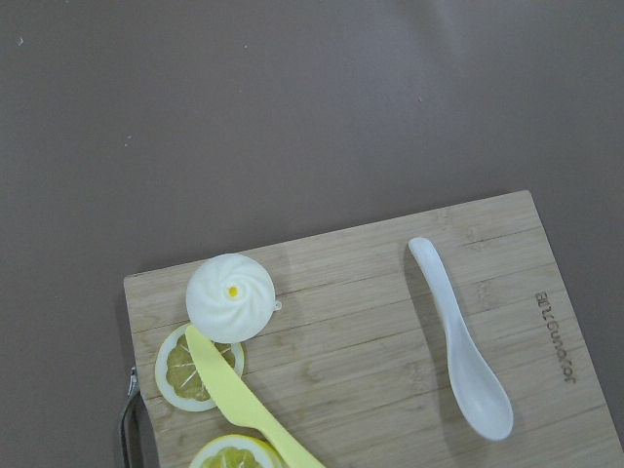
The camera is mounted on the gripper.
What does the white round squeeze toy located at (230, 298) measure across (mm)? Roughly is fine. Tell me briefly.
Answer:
roughly 48 mm
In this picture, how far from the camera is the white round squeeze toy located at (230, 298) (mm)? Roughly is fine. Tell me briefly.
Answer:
Depth: 243 mm.
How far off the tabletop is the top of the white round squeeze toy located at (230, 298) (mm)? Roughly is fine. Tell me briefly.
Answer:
Its top is 59 mm up.
